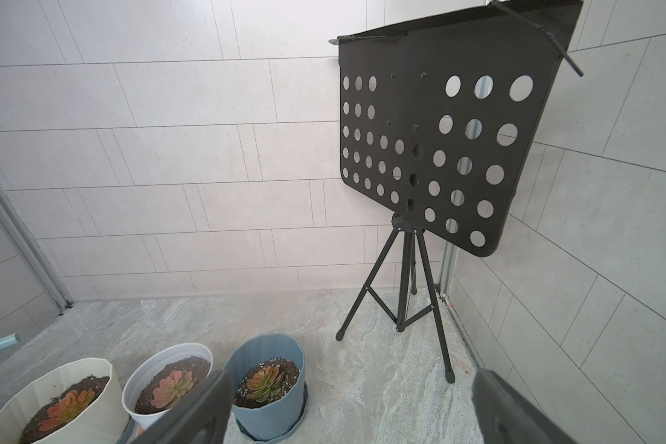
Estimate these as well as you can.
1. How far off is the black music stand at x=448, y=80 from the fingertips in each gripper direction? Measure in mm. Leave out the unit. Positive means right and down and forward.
(126, -112, 327)
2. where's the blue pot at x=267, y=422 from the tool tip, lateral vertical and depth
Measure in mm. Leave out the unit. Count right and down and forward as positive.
(-137, 343, 177)
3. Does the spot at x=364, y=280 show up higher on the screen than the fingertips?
yes
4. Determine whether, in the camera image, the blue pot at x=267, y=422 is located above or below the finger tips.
below
